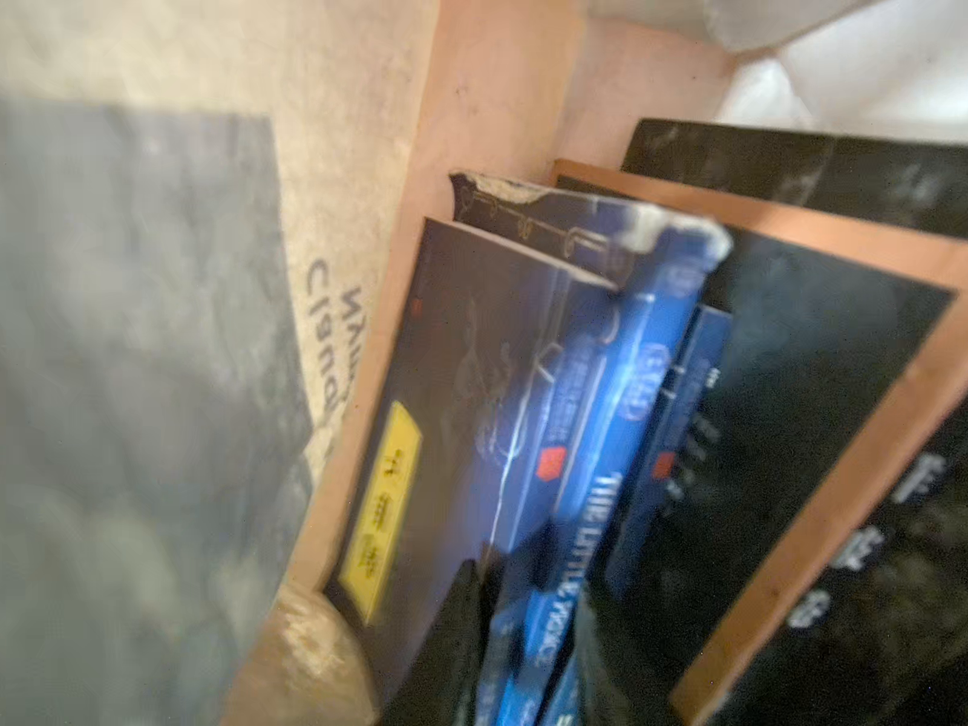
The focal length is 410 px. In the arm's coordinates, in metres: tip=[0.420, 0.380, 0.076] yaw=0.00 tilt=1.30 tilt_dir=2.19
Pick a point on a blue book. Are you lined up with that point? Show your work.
Blue book: at (608, 376)
Spot straight below the gripper: (529, 587)
Error right in the picture ~ 0.030 m
Error up in the picture ~ 0.040 m
Picture right, in the arm's axes = (cos(yaw), sin(yaw)) = (cos(0.00), sin(0.00)) = (1.000, 0.000)
Picture up, in the arm's axes = (-sin(yaw), cos(yaw)) = (0.000, 1.000)
Move = error right * picture right + error up * picture up = 0.030 * (1.000, 0.000) + 0.040 * (0.000, 1.000) = (0.030, 0.040) m
New position = tip + move = (0.420, 0.380) + (0.030, 0.040) = (0.450, 0.420) m
Distance to move = sqrt(0.030**2 + 0.040**2) = 0.050 m
Lined up (within 0.02 m)? 0.050 >= 0.02, so no
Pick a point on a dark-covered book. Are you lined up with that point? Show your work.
Dark-covered book: at (481, 376)
Spot straight below the gripper: (529, 587)
Error right in the picture ~ 0.001 m
Error up in the picture ~ 0.047 m
Picture right, in the arm's axes = (cos(yaw), sin(yaw)) = (cos(0.00), sin(0.00)) = (1.000, 0.000)
Picture up, in the arm's axes = (-sin(yaw), cos(yaw)) = (0.000, 1.000)
Move = error right * picture right + error up * picture up = 0.001 * (1.000, 0.000) + 0.047 * (0.000, 1.000) = (0.001, 0.047) m
New position = tip + move = (0.420, 0.380) + (0.001, 0.047) = (0.421, 0.427) m
Distance to move = sqrt(0.001**2 + 0.047**2) = 0.047 m
Lined up (within 0.02 m)? 0.047 >= 0.02, so no
